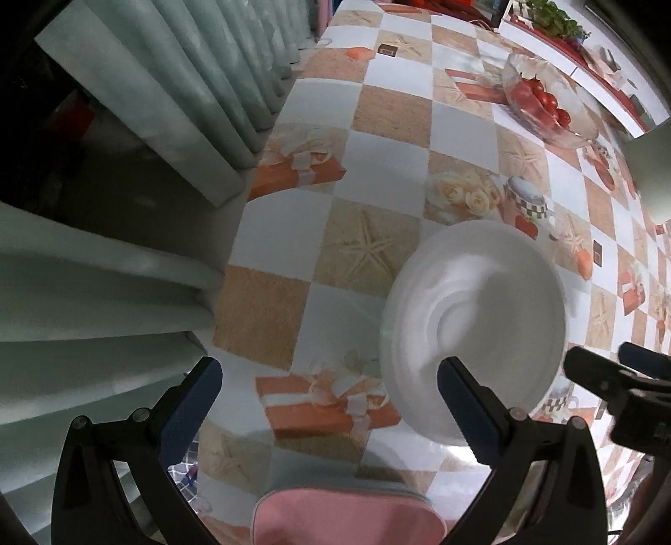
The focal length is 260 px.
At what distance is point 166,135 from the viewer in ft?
1.26

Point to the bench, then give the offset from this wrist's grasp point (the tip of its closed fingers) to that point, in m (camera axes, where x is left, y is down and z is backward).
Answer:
(376, 168), offset (-0.034, -0.117, -0.039)

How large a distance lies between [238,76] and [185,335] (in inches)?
29.31

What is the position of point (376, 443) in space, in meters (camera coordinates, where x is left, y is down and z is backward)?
(-0.032, 0.109, -0.153)

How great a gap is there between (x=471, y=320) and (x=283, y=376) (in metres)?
0.13

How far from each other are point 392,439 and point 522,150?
265mm

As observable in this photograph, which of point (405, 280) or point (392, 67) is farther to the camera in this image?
point (392, 67)

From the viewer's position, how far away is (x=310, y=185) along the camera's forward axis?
0.558ft

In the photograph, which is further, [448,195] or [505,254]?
[448,195]

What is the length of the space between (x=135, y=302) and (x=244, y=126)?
545mm

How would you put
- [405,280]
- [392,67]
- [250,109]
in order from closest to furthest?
[405,280]
[392,67]
[250,109]

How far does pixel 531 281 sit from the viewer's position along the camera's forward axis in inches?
4.98

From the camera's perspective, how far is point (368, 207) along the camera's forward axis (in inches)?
6.57

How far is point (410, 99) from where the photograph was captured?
0.17 metres

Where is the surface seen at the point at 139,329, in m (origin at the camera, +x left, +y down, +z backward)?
(0.380, 0.088, -0.409)

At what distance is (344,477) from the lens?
15.1cm

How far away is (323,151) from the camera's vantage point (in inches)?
6.78

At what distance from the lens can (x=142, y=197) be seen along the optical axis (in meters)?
0.80
